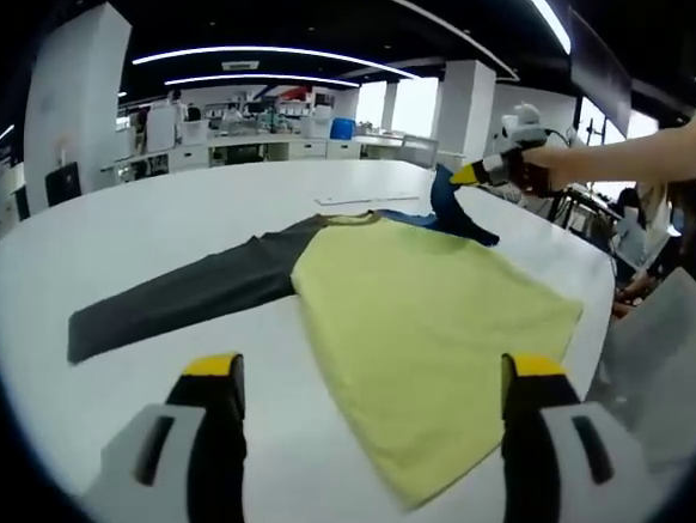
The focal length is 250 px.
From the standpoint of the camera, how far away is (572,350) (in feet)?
0.671

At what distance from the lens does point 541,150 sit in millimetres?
271

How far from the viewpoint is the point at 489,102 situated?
362.0cm

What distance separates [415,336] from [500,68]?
18.492 ft

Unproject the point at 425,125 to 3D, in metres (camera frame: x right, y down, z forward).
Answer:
(1.828, -3.316, 5.281)

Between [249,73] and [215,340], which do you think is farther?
[249,73]

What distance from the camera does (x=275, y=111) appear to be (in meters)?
5.244

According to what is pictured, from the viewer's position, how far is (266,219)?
0.462 m

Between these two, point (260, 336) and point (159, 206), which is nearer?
point (260, 336)

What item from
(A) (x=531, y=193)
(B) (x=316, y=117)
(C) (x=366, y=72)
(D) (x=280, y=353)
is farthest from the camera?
(C) (x=366, y=72)

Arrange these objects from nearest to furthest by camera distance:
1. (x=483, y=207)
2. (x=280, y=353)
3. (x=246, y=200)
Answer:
(x=280, y=353) → (x=246, y=200) → (x=483, y=207)

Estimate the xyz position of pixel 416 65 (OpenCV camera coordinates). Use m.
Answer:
(1.478, -4.494, 4.331)

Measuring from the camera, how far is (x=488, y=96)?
11.595ft

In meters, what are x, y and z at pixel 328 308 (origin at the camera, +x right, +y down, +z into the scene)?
(-0.021, 0.048, 0.258)

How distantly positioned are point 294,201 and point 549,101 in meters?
5.684

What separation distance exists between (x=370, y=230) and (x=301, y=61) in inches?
267.73

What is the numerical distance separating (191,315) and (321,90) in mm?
7664

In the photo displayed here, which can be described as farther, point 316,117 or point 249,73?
point 249,73

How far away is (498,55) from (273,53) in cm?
473.9

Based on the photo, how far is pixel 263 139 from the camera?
89.57 inches

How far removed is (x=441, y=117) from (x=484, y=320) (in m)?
5.086

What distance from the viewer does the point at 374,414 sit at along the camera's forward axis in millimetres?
164

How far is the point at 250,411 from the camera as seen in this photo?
0.157m
